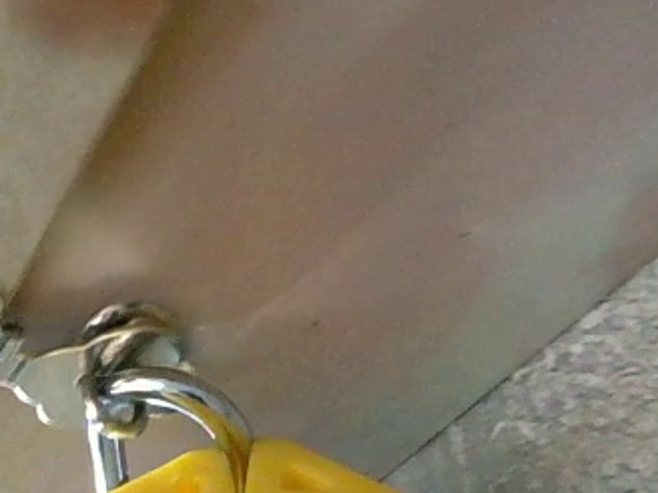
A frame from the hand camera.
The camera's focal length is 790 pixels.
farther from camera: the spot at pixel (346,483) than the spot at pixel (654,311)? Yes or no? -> No.
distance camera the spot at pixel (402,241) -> 9.5 cm.
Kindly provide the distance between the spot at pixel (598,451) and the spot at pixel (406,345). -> 2.6 cm.
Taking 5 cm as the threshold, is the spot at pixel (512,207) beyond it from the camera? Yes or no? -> Yes.
